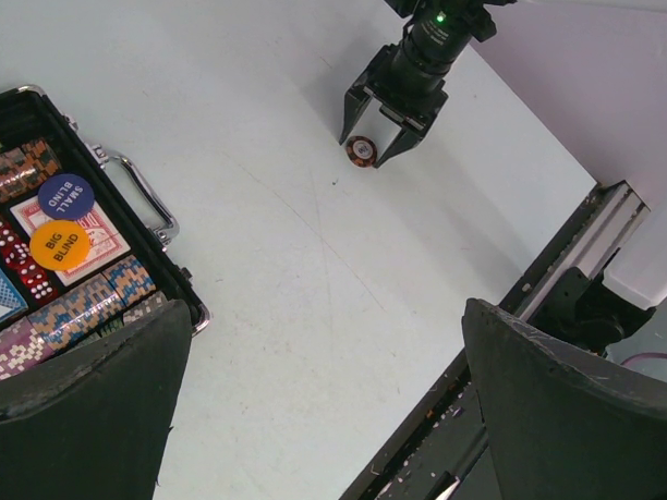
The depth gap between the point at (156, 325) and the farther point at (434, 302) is 44.8 centimetres.
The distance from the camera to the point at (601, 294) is 48.6 centimetres.
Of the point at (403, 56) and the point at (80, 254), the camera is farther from the point at (403, 56).
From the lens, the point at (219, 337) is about 47.2 centimetres away.
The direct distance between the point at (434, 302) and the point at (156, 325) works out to 48.1 centimetres.
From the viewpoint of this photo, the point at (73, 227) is 43.3 centimetres away.
